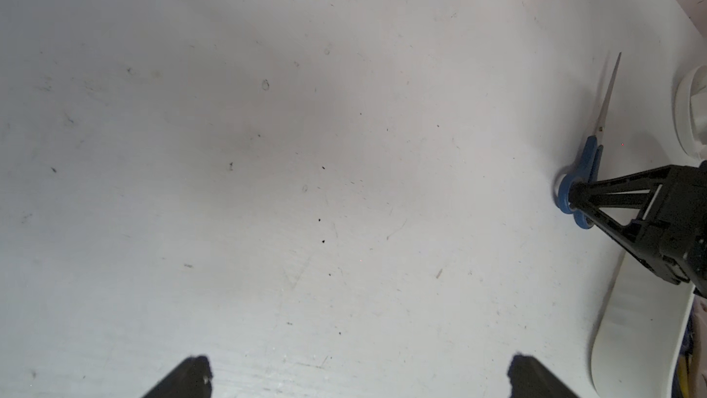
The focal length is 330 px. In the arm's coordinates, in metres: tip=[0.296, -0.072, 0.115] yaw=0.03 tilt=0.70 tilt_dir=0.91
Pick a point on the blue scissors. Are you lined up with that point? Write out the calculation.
Blue scissors: at (588, 164)
Going straight down, the gripper lands at: (274, 287)
Offset right in the picture ≈ 0.288 m
Offset up in the picture ≈ 0.076 m
Picture right, in the arm's axes = (cos(yaw), sin(yaw)) = (cos(0.03), sin(0.03)) = (1.000, 0.030)
Picture up, in the arm's axes = (-sin(yaw), cos(yaw)) = (-0.030, 1.000)
Move = offset right * picture right + offset up * picture up = 0.288 * (1.000, 0.030) + 0.076 * (-0.030, 1.000) = (0.286, 0.085) m
Target = tip + move = (0.296, -0.072) + (0.286, 0.085) = (0.582, 0.013) m
Length of the move = sqrt(0.286^2 + 0.085^2) = 0.298 m
Lined up (within 0.02 m)? 0.298 >= 0.02, so no
